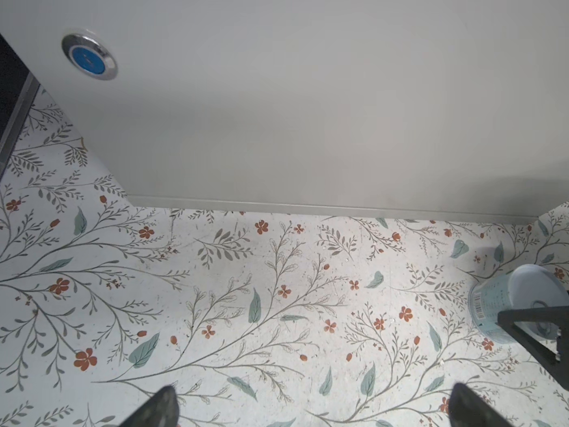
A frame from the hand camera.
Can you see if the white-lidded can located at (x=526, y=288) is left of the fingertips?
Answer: No.
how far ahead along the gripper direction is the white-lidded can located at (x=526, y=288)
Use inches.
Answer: 7.0 inches.
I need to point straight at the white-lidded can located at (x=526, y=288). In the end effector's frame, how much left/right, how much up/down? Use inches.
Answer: Right by 9.2 inches and down by 3.3 inches.
